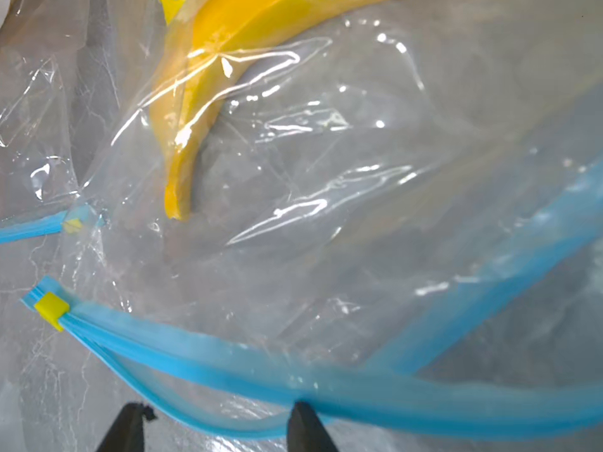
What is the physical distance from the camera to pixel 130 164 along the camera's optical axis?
0.230 meters

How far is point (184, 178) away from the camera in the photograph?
7.67 inches

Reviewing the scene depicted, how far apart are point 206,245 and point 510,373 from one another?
12.4 cm

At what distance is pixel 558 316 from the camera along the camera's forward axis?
0.503ft

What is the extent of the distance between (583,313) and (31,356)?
10.72 inches

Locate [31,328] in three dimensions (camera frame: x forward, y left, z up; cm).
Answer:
(24.7, 17.0, -6.1)

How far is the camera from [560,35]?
0.158 metres

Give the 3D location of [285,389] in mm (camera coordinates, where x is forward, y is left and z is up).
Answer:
(157, 7, -53)

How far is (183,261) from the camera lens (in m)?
0.207

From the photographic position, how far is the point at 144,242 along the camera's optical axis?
219 millimetres

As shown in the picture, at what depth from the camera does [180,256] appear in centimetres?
20.9

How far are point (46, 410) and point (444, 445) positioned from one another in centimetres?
20.9

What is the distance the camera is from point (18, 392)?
24.6cm

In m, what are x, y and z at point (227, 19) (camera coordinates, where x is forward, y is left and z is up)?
(0.154, 0.028, 0.074)

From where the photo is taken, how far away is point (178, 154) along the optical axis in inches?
7.27

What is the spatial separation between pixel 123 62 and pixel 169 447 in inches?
8.00

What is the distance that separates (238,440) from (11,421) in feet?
0.539
